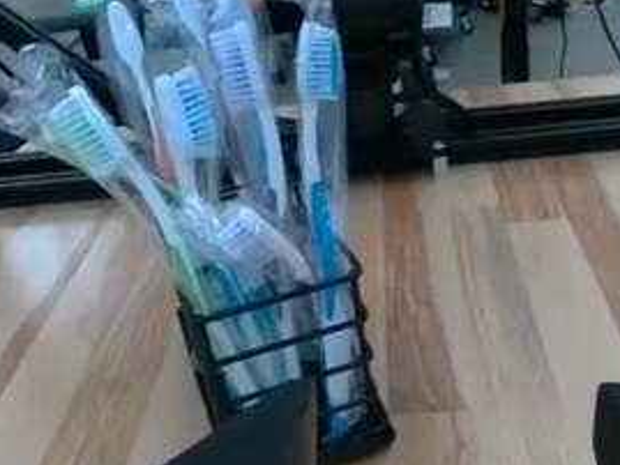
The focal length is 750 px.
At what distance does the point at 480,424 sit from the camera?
0.358m

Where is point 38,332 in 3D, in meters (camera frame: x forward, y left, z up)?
(0.492, 0.171, -0.065)

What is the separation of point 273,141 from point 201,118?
0.129 feet

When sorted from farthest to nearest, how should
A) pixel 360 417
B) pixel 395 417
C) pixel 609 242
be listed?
pixel 609 242 > pixel 395 417 > pixel 360 417

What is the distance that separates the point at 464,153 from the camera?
2.017 ft

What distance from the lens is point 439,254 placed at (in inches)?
19.73

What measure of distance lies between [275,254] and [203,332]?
0.059m

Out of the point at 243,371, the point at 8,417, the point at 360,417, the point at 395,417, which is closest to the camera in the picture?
the point at 243,371

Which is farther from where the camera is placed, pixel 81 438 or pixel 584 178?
pixel 584 178

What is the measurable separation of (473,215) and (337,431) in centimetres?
25.0

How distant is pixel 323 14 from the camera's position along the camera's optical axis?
32.0cm

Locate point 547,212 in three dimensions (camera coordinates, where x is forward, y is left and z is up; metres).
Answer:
(0.529, -0.172, 0.014)

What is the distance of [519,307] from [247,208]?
240mm

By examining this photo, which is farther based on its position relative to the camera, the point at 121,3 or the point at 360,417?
the point at 121,3

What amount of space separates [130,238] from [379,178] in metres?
0.201

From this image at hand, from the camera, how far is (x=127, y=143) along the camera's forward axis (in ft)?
0.942

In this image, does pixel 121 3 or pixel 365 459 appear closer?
pixel 365 459

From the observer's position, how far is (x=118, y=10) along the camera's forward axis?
399 mm

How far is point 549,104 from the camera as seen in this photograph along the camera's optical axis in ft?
2.133

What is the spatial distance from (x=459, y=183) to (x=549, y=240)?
0.370 feet

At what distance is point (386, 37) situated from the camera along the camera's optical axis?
58.0 cm

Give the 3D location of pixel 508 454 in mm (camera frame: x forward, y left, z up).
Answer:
(339, -94, -105)

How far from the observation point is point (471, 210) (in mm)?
549
